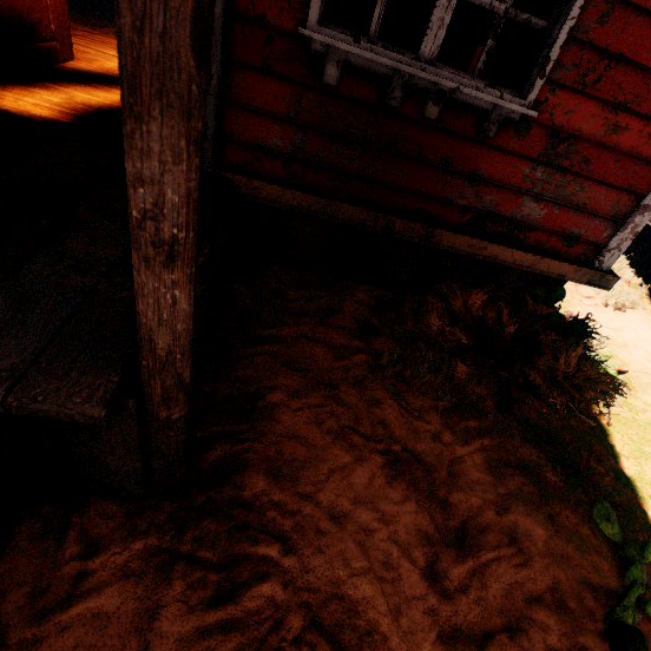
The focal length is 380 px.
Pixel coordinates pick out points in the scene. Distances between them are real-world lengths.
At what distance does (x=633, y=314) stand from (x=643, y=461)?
261 cm

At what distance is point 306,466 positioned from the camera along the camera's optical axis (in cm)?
182

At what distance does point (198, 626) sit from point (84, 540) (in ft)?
1.77

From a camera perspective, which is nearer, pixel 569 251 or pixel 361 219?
pixel 361 219

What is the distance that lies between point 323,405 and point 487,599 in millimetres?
1147

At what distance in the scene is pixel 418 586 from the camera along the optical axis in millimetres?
1548

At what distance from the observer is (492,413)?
2.41 metres

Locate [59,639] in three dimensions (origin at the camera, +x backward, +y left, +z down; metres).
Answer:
(-1.29, 0.88, 1.04)

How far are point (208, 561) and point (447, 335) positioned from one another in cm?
183

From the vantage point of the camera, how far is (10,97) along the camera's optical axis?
2.56 metres

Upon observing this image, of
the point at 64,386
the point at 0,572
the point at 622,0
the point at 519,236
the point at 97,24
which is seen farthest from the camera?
the point at 97,24

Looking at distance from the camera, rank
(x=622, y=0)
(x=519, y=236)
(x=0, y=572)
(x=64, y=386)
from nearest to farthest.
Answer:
(x=64, y=386), (x=0, y=572), (x=622, y=0), (x=519, y=236)

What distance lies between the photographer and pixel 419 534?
5.56 feet

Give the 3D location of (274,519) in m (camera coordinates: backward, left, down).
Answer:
(-1.63, 0.22, 0.83)

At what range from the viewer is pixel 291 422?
1.99 meters

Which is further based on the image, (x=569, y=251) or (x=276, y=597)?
(x=569, y=251)

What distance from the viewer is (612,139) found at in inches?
95.2

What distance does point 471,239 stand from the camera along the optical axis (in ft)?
9.14

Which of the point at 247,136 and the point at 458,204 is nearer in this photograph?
the point at 247,136

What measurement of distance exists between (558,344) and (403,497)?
5.93ft

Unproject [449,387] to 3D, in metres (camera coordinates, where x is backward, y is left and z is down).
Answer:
(-2.44, -0.82, 0.41)

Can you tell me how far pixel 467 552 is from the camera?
1.68 meters

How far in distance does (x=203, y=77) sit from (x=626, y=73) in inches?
109
